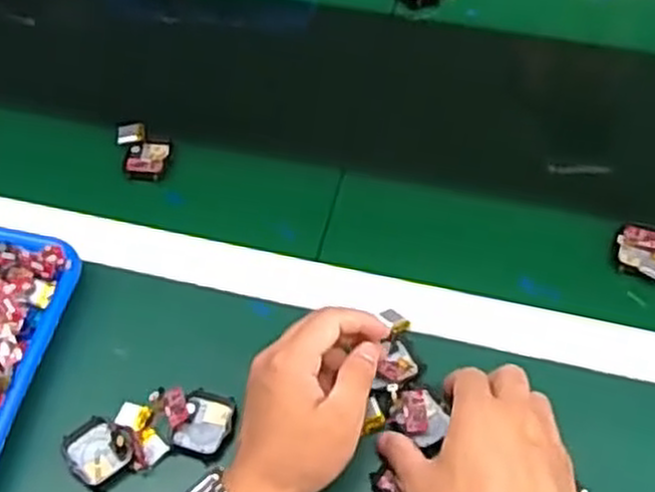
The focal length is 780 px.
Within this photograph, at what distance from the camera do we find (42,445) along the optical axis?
48.5 cm

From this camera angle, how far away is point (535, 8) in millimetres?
791

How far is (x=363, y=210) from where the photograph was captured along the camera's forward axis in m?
0.632

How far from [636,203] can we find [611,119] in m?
0.131

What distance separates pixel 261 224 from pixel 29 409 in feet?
0.736

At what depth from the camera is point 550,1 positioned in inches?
31.49

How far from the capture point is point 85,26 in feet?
4.725

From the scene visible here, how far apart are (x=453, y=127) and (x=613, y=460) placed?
2.870ft

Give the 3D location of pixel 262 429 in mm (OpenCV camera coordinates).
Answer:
(-37, 105, 437)

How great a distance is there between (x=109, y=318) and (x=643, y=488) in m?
0.370

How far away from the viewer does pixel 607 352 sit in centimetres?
56.1

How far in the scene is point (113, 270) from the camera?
55.8cm

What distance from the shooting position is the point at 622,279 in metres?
0.599

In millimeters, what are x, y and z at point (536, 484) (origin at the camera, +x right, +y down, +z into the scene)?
(110, 126, 410)

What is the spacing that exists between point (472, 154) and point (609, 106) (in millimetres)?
210

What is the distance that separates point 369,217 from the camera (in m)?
0.629

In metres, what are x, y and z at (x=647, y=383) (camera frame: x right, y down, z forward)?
(0.215, 0.094, 0.538)

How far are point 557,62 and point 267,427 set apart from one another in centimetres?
93.8
